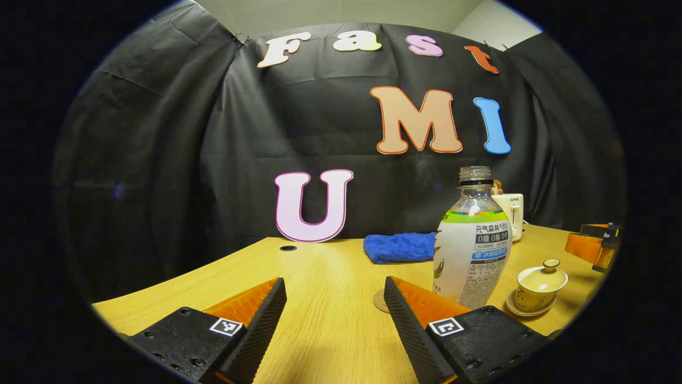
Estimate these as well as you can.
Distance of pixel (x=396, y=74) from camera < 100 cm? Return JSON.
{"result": true}
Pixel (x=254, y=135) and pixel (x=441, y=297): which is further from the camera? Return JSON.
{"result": "pixel (x=254, y=135)"}
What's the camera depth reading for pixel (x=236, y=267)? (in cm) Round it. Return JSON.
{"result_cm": 36}
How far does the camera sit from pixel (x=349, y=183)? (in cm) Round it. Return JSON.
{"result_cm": 68}
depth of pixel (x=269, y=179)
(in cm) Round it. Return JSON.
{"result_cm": 68}
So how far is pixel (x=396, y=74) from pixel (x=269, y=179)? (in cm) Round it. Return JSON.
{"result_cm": 73}
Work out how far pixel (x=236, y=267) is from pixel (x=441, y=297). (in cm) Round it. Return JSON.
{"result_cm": 42}
